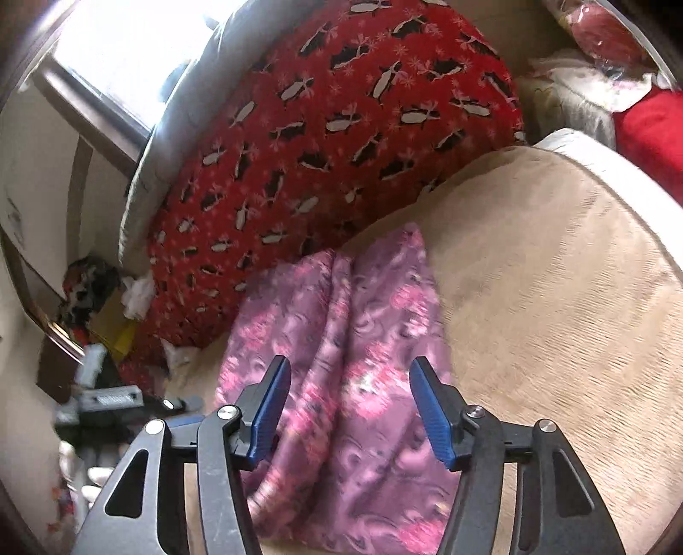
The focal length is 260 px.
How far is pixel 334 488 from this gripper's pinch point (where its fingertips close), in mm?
96

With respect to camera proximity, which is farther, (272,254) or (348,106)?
(272,254)

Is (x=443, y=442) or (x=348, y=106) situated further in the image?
(x=348, y=106)

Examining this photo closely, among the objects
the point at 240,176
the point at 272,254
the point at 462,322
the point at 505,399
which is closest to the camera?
the point at 505,399

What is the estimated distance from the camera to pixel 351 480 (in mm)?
133

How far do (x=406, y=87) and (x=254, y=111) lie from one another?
197 mm

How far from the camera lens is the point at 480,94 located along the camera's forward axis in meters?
0.229

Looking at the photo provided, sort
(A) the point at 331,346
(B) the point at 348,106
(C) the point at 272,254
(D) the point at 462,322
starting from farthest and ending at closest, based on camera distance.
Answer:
(C) the point at 272,254, (B) the point at 348,106, (A) the point at 331,346, (D) the point at 462,322

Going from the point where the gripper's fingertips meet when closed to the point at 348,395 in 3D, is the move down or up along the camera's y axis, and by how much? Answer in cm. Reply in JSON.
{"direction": "down", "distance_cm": 3.8}

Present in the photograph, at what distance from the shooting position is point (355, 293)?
0.245 metres

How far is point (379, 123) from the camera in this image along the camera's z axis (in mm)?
279

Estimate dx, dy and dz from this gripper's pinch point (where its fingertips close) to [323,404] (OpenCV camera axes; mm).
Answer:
(-16, 39, 33)

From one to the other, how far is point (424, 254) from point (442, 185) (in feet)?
0.415

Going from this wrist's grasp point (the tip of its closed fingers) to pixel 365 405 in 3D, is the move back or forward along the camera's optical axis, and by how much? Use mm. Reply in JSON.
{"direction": "forward", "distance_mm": 33}

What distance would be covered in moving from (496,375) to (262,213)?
0.375 m

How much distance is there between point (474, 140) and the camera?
0.902 feet

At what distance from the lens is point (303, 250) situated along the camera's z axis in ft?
1.410

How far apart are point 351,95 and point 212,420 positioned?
1.113ft

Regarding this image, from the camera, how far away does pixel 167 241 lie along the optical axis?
429 mm

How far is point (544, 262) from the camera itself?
136mm

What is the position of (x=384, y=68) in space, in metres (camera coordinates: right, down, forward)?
(0.047, -0.265, 0.227)

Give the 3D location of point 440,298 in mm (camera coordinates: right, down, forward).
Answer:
(72, 6, 191)

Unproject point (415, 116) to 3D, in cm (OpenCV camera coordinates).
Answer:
(8.7, -21.6, 26.7)

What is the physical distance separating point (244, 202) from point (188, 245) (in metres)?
0.164

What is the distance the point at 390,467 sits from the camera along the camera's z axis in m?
0.125

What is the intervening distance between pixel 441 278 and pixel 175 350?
815mm

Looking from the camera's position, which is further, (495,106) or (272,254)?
(272,254)
